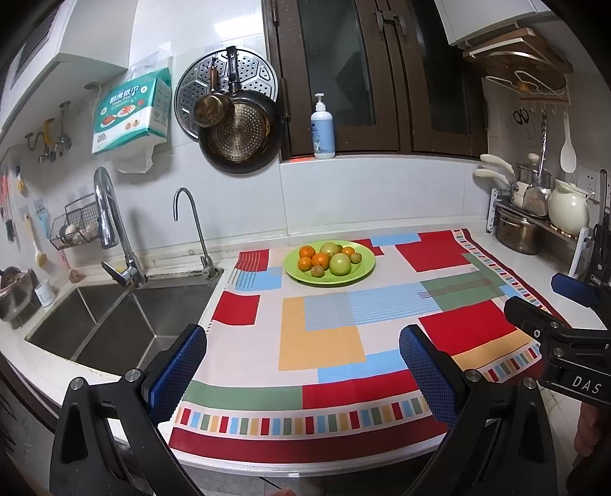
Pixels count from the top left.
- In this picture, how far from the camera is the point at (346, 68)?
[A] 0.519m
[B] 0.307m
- A
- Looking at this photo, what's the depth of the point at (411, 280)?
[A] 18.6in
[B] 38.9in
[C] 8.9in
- A
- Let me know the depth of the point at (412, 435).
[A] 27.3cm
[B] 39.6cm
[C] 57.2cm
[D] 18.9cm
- D
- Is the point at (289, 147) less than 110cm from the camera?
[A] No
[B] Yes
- B
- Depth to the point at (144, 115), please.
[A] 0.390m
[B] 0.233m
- A
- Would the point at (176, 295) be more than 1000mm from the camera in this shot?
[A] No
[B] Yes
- A
